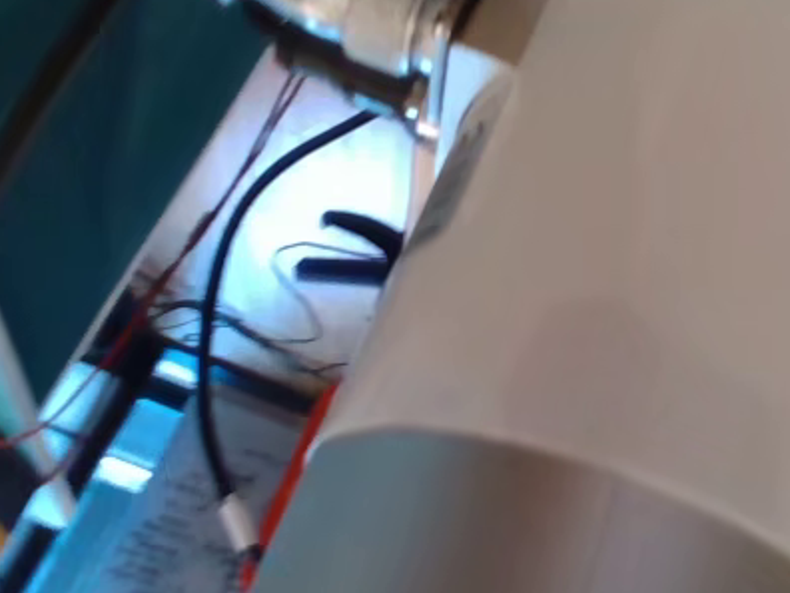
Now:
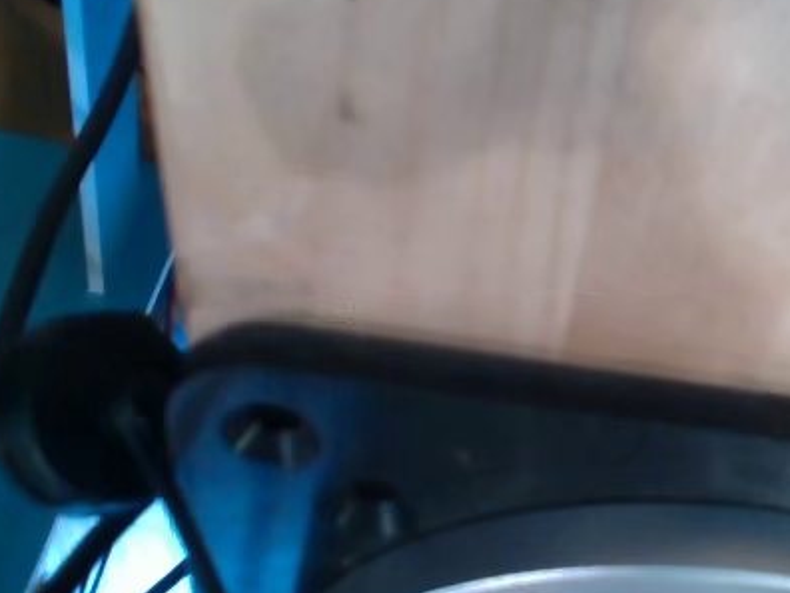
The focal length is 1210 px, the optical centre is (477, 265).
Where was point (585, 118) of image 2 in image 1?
out of view
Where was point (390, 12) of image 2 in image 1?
out of view
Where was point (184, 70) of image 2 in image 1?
out of view
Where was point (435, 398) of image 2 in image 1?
out of view
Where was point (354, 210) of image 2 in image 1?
out of view
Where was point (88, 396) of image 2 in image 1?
out of view
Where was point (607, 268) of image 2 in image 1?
out of view
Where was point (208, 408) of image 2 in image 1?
out of view
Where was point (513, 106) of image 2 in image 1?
out of view
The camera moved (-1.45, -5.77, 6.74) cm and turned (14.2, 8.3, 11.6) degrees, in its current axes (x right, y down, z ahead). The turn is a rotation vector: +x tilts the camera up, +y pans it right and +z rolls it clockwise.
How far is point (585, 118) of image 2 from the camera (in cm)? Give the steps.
Match in image 1: out of view, so can't triangulate
Estimated depth: about 11.0 cm
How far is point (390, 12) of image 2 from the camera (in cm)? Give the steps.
Match in image 1: out of view, so can't triangulate
Estimated depth: about 10.4 cm
